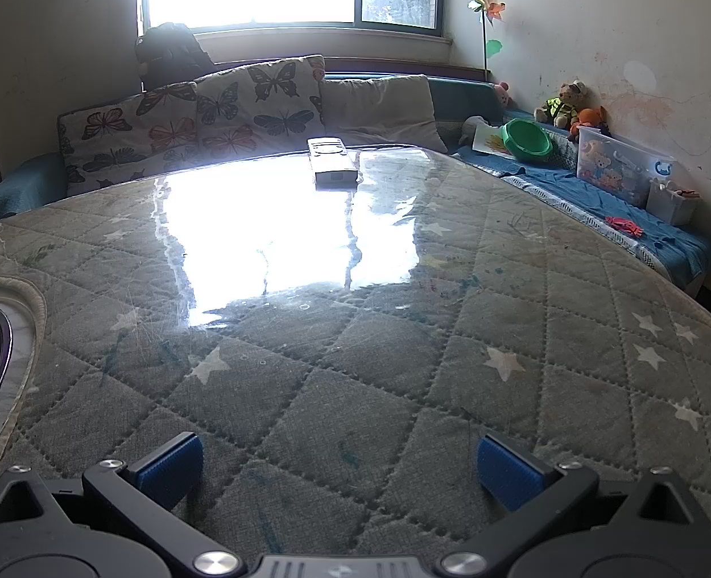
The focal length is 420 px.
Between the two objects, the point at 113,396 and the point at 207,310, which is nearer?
the point at 113,396

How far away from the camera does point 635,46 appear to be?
147.4 cm

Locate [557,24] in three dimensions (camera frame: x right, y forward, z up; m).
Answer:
(1.133, 1.841, 1.515)

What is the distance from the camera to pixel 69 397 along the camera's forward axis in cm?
16.4

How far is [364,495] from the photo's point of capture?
134 millimetres

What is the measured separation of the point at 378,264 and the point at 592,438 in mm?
170

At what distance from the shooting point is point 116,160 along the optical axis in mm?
1432

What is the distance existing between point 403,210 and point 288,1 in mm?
2667

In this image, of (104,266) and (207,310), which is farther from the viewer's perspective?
(104,266)

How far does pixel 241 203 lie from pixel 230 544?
1.032 ft

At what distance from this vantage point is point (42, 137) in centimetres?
146.4

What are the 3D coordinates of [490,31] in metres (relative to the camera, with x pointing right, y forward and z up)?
(0.887, 2.306, 1.713)

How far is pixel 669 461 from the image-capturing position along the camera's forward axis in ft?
0.457

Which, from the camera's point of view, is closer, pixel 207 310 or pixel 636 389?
pixel 636 389

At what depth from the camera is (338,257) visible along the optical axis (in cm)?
28.4

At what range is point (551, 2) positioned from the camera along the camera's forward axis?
71.14 inches

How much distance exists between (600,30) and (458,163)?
1983 mm
